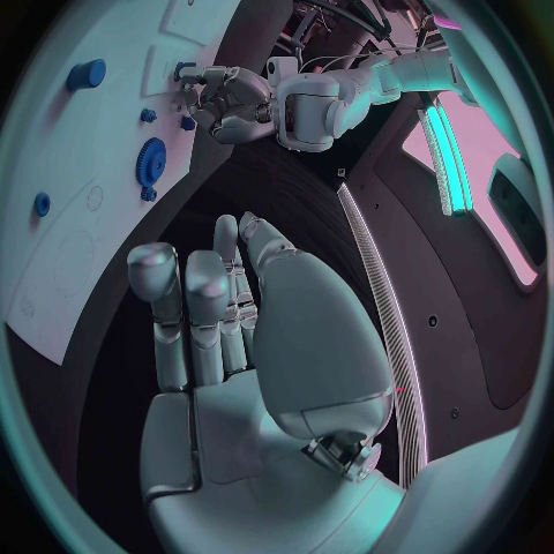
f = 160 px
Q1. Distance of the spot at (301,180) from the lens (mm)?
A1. 2007 mm

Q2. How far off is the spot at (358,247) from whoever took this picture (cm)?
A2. 185.5 cm

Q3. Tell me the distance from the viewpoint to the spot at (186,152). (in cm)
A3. 26.6 cm

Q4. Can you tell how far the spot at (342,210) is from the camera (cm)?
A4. 233.4 cm

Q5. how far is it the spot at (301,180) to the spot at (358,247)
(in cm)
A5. 106.7 cm

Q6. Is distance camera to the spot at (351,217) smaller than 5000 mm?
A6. yes

